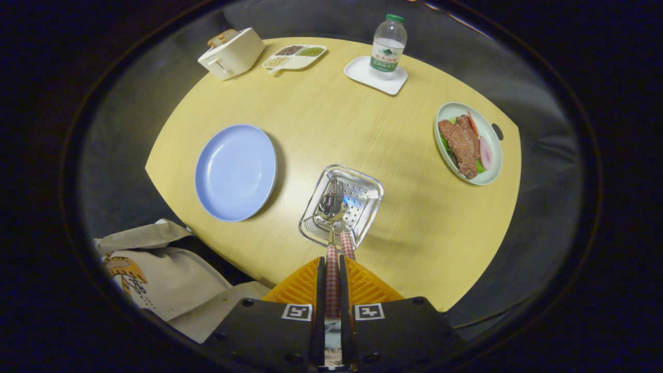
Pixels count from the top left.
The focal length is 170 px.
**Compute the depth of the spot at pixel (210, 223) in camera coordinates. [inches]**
12.6 in.

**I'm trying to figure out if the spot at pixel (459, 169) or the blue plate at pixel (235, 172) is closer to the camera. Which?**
The spot at pixel (459, 169).

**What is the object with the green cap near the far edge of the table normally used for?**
It is a bottle, which is normally used for holding a drink.

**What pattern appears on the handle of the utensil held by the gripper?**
The handle has a red and white checked pattern.

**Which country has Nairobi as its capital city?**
Nairobi is the capital city of Kenya.

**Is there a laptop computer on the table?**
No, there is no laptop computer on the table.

